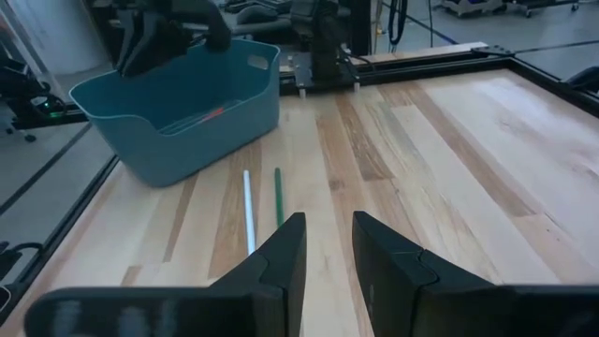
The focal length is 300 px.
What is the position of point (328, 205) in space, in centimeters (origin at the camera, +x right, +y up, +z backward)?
(3.2, -4.1, -35.7)

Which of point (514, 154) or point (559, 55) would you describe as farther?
point (559, 55)

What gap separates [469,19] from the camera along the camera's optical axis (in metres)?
4.181

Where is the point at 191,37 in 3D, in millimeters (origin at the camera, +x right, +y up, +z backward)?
(-135, 164, -374)

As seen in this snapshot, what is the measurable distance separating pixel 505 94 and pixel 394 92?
19.0cm

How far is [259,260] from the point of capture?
6.9cm

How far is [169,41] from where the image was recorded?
0.369m

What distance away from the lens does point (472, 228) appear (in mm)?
309

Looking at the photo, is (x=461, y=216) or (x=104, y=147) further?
(x=104, y=147)

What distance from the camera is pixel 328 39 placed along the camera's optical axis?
1.822 feet

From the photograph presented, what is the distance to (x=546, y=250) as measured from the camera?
0.281 meters

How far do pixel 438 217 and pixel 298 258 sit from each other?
0.963 feet

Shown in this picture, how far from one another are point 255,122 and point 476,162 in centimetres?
31.1

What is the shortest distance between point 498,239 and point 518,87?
1.278 ft

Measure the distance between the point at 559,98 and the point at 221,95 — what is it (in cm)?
58.6

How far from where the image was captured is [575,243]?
0.930 ft

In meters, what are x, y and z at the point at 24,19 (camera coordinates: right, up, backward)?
(-2.664, 1.458, -2.914)

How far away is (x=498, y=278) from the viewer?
26.3cm

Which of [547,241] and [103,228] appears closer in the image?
[547,241]

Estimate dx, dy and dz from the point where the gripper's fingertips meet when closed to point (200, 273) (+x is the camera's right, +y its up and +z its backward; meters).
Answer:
(-0.109, -0.084, -0.189)

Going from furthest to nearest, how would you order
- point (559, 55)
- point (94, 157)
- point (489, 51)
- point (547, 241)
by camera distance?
1. point (559, 55)
2. point (489, 51)
3. point (94, 157)
4. point (547, 241)

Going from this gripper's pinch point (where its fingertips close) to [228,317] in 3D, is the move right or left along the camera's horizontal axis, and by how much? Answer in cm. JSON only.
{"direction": "left", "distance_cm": 1.9}

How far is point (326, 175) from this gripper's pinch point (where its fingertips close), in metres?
0.294

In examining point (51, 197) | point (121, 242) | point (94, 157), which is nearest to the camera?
point (121, 242)

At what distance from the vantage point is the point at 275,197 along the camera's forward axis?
1.234 ft

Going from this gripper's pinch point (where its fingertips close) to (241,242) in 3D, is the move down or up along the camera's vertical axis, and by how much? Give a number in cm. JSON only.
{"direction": "down", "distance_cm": 5.9}

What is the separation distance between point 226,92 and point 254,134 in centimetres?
15.3
